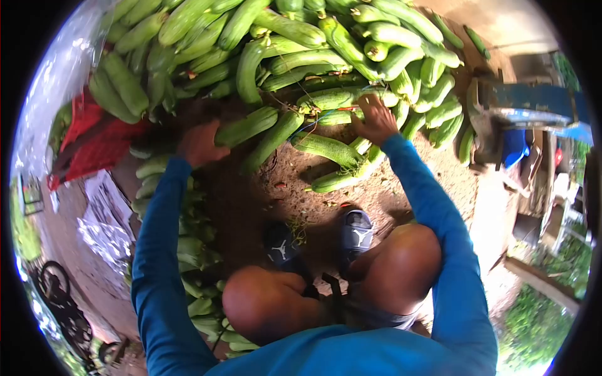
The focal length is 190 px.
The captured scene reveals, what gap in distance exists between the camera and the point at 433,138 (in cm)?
54.4

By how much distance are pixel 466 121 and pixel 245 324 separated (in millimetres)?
971

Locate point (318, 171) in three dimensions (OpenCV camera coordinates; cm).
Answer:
(4.1, -7.8, 60.3)

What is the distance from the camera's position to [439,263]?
0.244 metres

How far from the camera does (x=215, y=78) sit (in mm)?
414

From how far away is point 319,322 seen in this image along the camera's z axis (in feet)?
1.106

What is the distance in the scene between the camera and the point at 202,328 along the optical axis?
59.9cm

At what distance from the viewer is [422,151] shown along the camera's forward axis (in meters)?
0.613

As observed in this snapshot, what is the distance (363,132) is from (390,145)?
2.75 inches

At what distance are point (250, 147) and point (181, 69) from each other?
0.325 meters

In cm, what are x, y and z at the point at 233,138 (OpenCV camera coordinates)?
(-17.7, -14.3, 43.7)

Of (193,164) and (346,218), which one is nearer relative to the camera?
(193,164)

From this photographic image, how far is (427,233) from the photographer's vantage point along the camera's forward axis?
25.8cm

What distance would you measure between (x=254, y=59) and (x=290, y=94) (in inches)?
6.87

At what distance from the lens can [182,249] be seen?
1.529 ft

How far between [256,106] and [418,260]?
530mm

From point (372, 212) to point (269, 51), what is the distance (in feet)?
2.011

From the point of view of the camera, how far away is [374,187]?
2.098ft

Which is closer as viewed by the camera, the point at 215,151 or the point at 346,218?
the point at 215,151

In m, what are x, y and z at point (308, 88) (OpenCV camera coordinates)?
(0.009, -0.299, 0.474)
